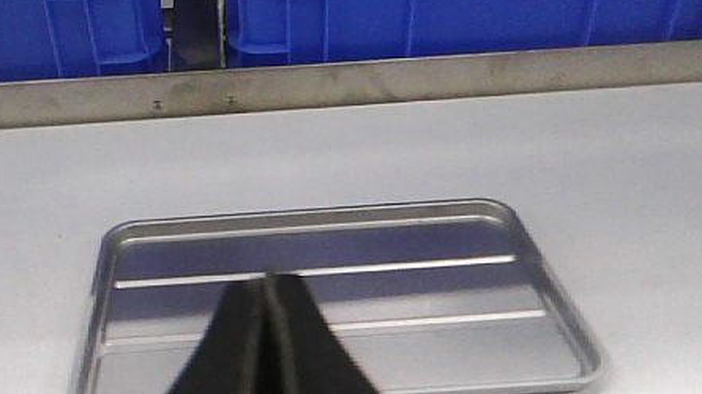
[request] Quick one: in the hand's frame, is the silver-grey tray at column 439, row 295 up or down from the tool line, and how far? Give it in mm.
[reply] Down: 147 millimetres.
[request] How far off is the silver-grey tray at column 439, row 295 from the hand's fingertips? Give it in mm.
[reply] 294 millimetres.
